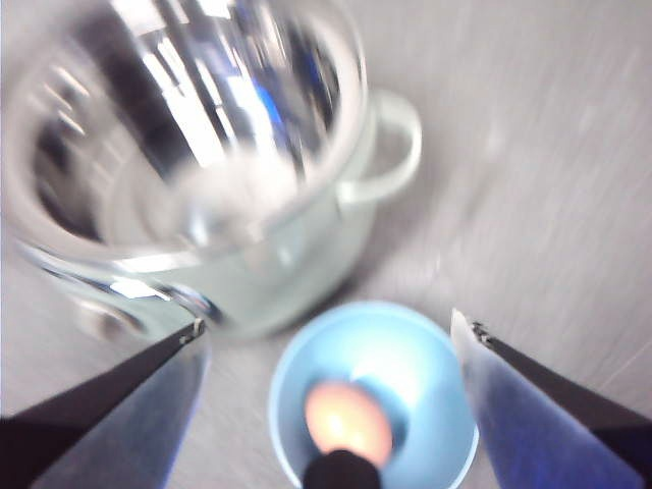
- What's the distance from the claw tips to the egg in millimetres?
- around 170mm
